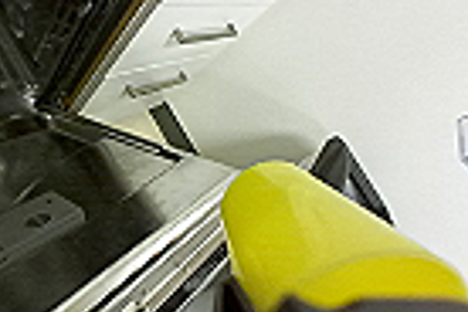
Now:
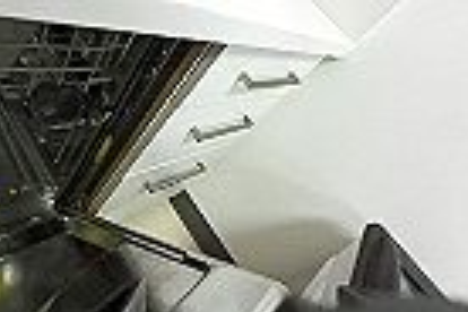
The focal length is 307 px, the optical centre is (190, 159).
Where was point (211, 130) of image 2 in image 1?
[195, 35]
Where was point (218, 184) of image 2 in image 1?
[199, 96]
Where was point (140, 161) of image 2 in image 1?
[122, 60]
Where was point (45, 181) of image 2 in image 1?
[25, 79]
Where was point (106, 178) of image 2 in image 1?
[89, 74]
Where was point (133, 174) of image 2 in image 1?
[115, 75]
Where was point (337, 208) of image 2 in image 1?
[306, 123]
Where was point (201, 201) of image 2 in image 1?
[181, 113]
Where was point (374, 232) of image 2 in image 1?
[334, 144]
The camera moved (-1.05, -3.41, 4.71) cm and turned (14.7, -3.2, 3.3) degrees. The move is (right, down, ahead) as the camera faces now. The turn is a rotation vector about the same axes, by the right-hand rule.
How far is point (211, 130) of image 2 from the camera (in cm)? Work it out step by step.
In image 1: (195, 35)
Lens distortion: small
With the camera's turn undone = (195, 35) rotated by (-14.7, 3.2, -3.3) degrees = (207, 119)
Parallax in y = 119 − 130 = -11 px
Pixels from centre = 119 − 159 = -40 px
Depth = (focal length × move down − pixels from centre × move ahead) ÷ parallax = (307 × (-3.41) − (-40) × 4.71) ÷ (-11) = (-1046.87 − (-188.4)) ÷ (-11) = -858.47 ÷ (-11) = 78.0 cm
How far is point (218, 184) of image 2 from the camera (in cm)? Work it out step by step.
In image 1: (199, 96)
Lens distortion: small
With the camera's turn undone = (199, 96) rotated by (-14.7, 3.2, -3.3) degrees = (215, 175)
Parallax in y = 175 − 184 = -9 px, too small to triangulate
Depth ≈ 120.0 cm
